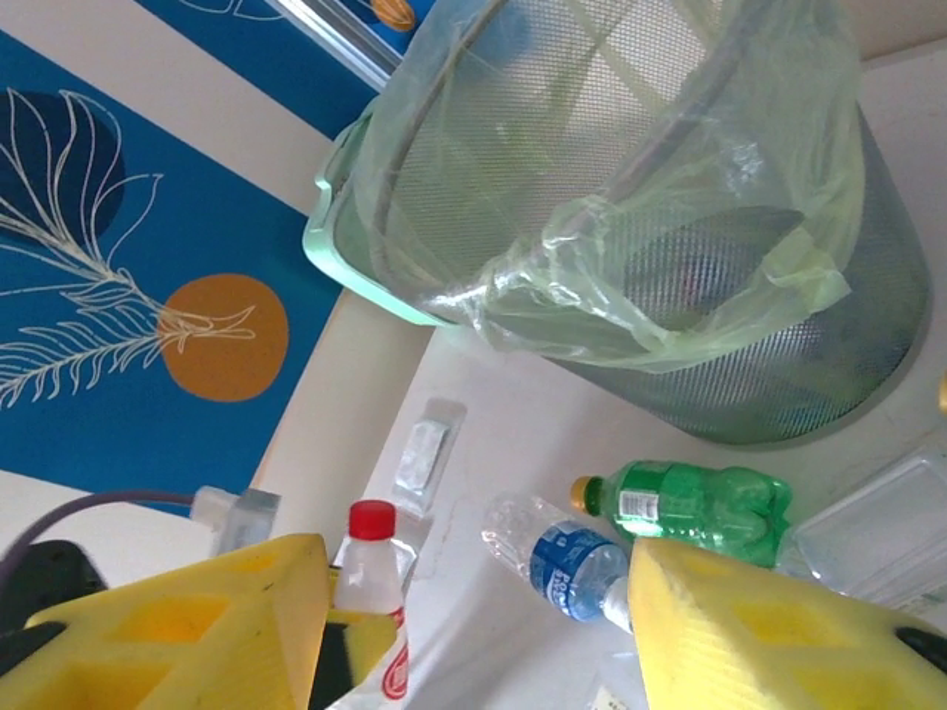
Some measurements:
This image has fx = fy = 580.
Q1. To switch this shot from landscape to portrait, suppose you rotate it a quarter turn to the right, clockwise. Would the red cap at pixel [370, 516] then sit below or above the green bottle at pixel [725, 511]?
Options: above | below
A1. above

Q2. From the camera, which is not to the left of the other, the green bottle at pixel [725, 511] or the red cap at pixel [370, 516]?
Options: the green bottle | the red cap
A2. the green bottle

